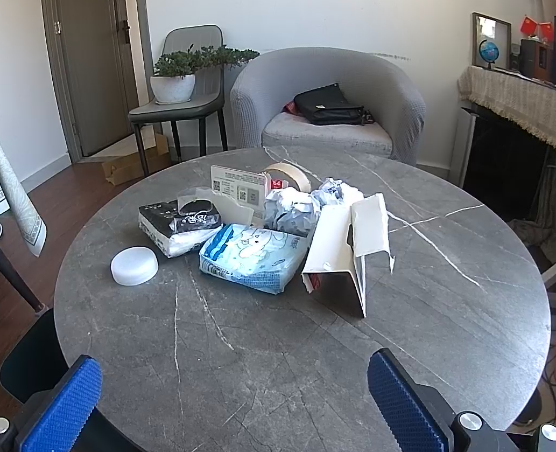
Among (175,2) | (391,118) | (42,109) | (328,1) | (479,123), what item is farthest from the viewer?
(42,109)

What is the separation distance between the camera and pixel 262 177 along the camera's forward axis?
0.979 feet

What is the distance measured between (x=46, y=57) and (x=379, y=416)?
2641 mm

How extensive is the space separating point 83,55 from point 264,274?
268.5 cm

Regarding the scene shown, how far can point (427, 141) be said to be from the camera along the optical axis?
164.6cm

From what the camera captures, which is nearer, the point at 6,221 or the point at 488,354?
the point at 488,354

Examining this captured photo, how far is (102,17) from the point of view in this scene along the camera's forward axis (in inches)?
80.95

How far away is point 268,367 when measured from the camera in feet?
0.593

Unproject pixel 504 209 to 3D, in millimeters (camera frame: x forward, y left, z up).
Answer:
(1421, -1178, 116)

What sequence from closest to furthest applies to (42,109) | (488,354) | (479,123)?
(488,354) < (479,123) < (42,109)

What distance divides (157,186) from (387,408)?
380mm

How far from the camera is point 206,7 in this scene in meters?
1.490

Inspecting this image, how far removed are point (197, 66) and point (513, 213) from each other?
5.651ft

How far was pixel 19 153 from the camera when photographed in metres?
1.676

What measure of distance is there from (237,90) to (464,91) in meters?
1.193

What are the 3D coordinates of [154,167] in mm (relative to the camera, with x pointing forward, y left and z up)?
(1844, 719, 356)

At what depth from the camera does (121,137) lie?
2619mm

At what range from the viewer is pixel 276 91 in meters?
1.382

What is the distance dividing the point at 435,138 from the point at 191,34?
1.414m

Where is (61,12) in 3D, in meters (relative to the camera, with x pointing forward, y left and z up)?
(1.666, 1.493, 1.646)

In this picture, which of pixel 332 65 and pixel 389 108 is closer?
pixel 389 108

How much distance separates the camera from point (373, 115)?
130.3 cm

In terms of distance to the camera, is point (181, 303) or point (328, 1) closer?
point (181, 303)
